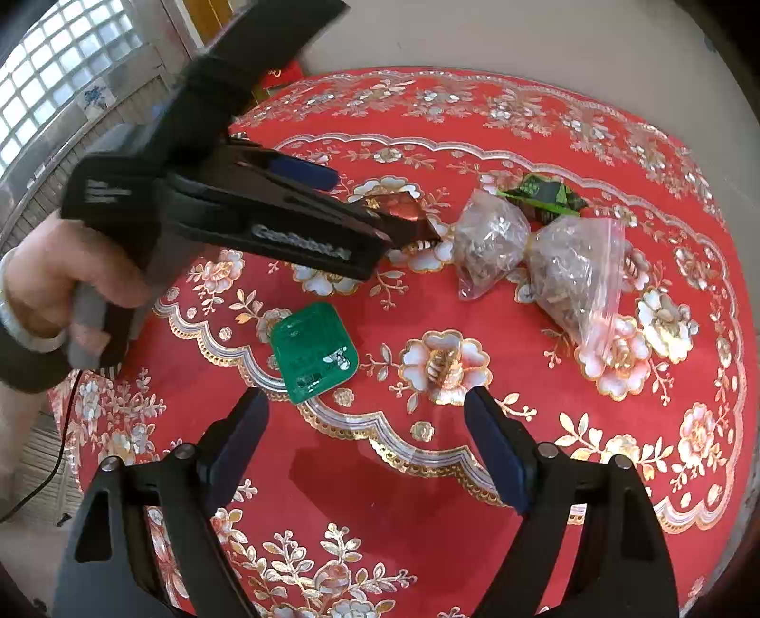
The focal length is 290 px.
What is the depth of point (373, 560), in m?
0.112
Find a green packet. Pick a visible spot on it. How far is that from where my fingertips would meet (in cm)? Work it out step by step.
Where the fingertips would meet: at (367, 392), depth ~ 12.9 cm
Green packet: at (315, 352), depth ~ 15.4 cm
Ahead = object depth - fingertip depth = 15.4 - 12.9 = 2.5 cm
Right of the fingertips ~ -2.8 cm
Down from the fingertips ~ -1.4 cm
Distance = sqrt(ahead**2 + right**2 + down**2) = sqrt(2.5**2 + (-2.8)**2 + (-1.4)**2) = 4.0 cm
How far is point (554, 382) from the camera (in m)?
0.135
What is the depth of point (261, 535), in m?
0.127
